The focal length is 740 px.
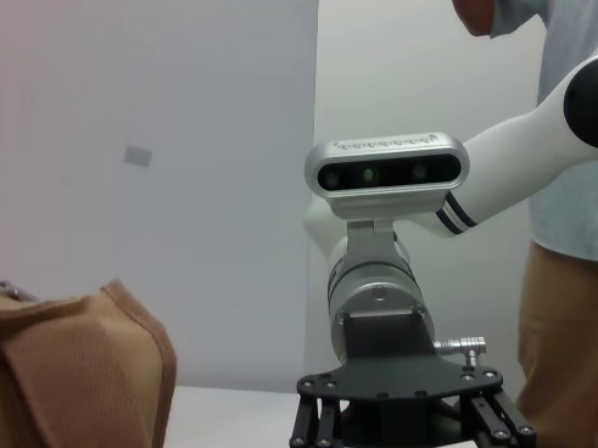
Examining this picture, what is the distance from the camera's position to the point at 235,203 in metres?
0.867

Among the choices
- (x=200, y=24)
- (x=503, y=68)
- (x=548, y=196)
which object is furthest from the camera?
(x=503, y=68)

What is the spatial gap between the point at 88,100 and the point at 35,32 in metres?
0.096

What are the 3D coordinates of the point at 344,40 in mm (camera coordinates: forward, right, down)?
(2141, 130, -531)

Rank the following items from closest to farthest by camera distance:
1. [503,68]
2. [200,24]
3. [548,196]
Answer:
[200,24] → [548,196] → [503,68]

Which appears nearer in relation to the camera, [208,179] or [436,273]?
[208,179]

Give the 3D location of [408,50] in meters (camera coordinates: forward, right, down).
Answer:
(2.147, 0.317, -0.503)

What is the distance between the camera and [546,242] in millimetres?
1126

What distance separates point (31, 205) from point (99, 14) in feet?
0.778

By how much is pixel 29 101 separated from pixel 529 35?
1.659 m

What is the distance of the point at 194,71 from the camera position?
84.9cm

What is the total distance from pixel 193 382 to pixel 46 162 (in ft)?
1.027

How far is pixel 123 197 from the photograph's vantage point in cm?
87.0

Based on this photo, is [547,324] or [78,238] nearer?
[78,238]

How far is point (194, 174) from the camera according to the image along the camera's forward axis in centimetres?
86.4

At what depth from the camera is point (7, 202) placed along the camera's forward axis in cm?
87.4

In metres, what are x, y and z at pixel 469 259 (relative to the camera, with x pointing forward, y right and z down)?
(2.278, 0.519, 0.109)

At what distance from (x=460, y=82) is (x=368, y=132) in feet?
0.988

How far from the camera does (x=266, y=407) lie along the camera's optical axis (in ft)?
2.688

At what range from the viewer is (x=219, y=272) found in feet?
2.870

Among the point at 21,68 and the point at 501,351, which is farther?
the point at 501,351

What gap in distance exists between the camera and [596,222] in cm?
104.7

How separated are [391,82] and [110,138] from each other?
142.2 centimetres
